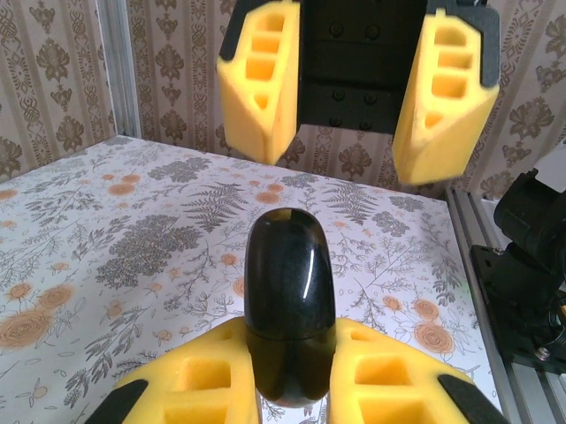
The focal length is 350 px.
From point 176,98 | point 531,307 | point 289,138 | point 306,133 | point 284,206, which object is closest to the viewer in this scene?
point 289,138

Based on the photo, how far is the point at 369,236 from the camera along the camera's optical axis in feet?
1.673

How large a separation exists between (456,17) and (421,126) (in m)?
0.052

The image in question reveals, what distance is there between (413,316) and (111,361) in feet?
0.998

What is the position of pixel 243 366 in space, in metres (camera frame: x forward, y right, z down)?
(0.067, -0.008, 0.030)

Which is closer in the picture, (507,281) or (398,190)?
(507,281)

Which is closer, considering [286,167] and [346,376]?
[346,376]

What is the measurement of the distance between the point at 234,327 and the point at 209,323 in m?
0.283

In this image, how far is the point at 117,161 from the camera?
653 millimetres

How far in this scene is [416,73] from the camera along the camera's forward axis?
0.114 m

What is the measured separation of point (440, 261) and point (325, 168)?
0.338m

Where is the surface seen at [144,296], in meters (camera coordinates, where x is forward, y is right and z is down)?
(0.367, -0.151, 0.090)

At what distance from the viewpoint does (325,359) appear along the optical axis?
2.80 inches

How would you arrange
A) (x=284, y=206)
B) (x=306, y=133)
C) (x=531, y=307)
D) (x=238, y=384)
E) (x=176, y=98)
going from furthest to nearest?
(x=176, y=98), (x=306, y=133), (x=284, y=206), (x=531, y=307), (x=238, y=384)

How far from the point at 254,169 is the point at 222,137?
156 millimetres

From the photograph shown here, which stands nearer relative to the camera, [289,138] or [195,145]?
[289,138]

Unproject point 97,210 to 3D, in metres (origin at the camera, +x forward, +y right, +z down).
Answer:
(0.499, -0.274, -0.003)

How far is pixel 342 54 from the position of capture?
16.0cm

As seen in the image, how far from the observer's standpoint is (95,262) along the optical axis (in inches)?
15.88

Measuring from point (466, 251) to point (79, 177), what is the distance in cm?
63.1

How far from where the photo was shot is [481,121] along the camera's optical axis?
11.1cm

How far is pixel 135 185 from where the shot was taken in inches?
22.58

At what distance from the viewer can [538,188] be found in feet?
1.120
